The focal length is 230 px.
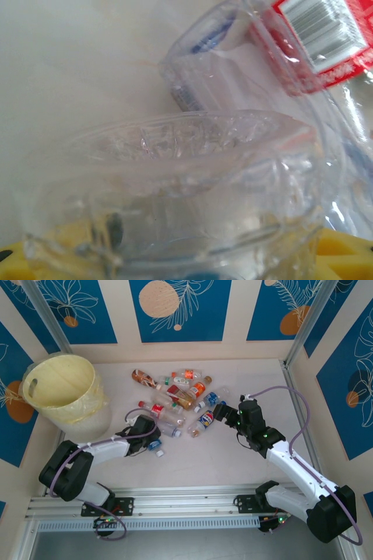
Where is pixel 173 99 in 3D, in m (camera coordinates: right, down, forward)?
(-0.007, -0.020, 0.117)

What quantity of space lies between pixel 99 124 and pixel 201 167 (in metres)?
0.054

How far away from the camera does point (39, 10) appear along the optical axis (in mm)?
96

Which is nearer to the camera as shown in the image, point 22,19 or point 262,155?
point 22,19

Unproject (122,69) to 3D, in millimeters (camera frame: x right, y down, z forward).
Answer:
(-31, -33, 108)

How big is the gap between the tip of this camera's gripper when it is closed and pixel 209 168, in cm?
3.4

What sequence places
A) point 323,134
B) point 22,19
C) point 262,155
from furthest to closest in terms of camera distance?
point 323,134, point 262,155, point 22,19

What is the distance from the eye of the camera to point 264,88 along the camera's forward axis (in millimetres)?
137

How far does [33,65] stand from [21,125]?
0.084ft

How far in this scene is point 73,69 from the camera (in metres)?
0.100

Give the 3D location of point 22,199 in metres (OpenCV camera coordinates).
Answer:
(-0.065, 0.024, 0.090)

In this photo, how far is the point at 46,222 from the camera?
9.1cm

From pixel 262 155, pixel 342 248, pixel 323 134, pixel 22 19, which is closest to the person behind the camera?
pixel 342 248

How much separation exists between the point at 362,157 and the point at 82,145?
0.615ft

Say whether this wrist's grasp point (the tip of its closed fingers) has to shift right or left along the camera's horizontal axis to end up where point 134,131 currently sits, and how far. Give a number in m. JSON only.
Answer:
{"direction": "left", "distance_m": 0.026}

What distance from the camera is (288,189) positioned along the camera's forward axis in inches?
5.53

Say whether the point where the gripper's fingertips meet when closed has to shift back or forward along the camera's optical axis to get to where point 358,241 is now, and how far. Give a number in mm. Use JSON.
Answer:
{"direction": "back", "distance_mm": 27}

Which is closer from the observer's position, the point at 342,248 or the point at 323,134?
the point at 342,248

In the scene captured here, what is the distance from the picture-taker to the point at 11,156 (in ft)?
0.294

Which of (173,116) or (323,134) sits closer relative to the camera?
(173,116)

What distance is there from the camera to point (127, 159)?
0.108 meters

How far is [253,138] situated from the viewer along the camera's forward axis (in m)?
0.134

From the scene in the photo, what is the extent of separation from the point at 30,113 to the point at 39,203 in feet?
0.119

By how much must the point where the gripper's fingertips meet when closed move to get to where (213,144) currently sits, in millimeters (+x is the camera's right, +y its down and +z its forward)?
(13, -32, 32)

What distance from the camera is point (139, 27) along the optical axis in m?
0.112

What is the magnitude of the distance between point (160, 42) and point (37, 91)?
6.0 cm

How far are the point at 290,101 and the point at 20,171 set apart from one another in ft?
0.476
